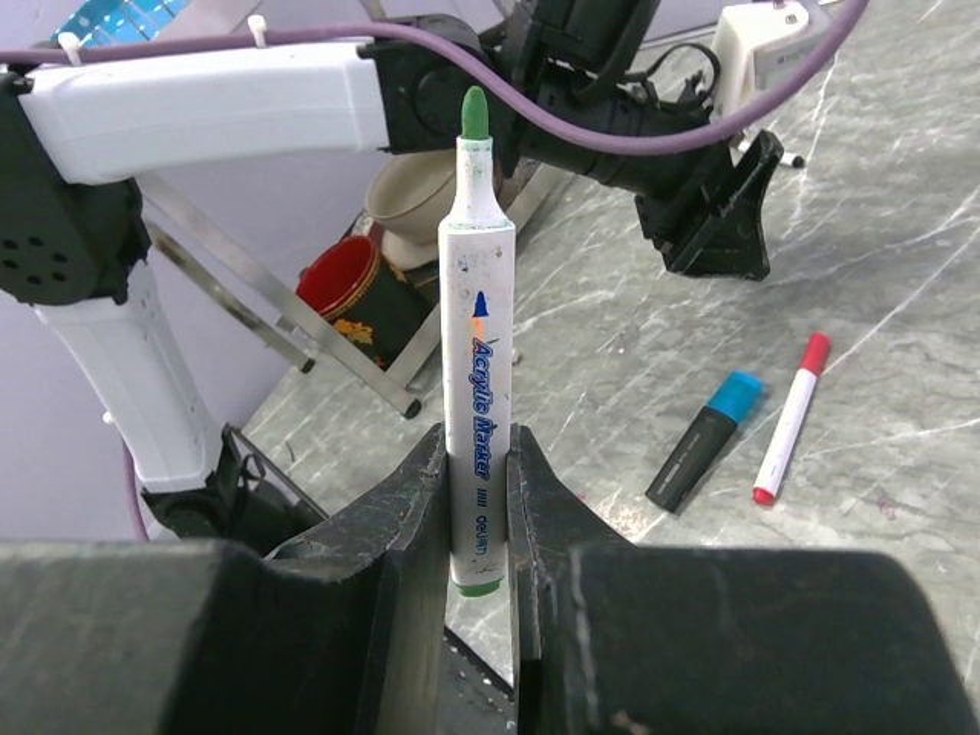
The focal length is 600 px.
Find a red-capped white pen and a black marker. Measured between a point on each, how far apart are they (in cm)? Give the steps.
Red-capped white pen: pixel (812, 366), depth: about 38.5 cm
Black marker: pixel (715, 421), depth: about 39.3 cm
Offset in the image plane: about 6.9 cm
Depth offset = 39.3 - 38.5 = 0.8 cm
Straight-line distance = sqrt(offset in the image plane^2 + depth offset^2) = sqrt(6.9^2 + 0.8^2) = 6.9 cm
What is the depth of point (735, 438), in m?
0.40
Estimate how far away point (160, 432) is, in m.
0.47
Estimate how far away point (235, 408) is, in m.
0.86
